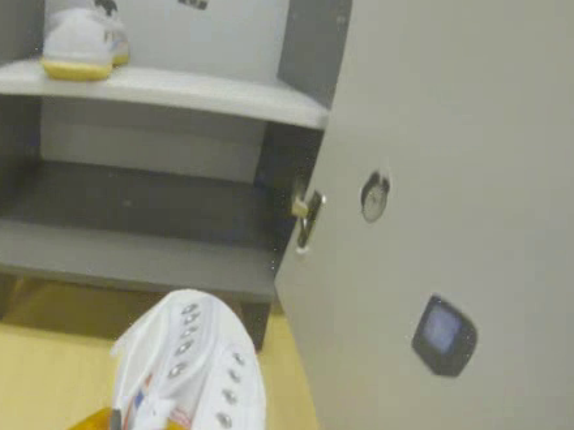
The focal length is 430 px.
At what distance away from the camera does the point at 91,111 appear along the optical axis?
597 mm

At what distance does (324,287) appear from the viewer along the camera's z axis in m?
0.381

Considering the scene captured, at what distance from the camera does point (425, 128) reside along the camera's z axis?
273mm

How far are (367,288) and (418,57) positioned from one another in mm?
193

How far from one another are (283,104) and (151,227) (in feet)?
0.795

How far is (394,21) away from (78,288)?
521 mm

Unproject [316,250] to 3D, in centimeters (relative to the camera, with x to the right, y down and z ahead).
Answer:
(2.9, 3.8, 41.0)

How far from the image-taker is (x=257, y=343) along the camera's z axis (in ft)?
1.724

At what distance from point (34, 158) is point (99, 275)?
11.95 inches

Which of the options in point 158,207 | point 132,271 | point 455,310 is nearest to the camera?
point 455,310

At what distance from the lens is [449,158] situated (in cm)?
25.0

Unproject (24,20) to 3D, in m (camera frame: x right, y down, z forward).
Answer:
(-0.292, -0.295, 0.410)

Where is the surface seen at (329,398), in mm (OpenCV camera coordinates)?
(46, 166, 324)

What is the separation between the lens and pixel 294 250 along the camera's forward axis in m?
0.460

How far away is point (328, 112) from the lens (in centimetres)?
43.3

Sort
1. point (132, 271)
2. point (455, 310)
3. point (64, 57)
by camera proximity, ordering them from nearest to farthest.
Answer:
point (455, 310), point (64, 57), point (132, 271)

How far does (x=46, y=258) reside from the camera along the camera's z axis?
15.85 inches

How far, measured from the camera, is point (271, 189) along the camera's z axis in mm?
633

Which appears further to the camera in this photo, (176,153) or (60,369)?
(176,153)

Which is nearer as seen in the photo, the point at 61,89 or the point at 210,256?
the point at 61,89

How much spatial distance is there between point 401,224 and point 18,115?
1.587ft

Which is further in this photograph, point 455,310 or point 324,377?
point 324,377

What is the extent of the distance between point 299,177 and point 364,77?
0.192 metres
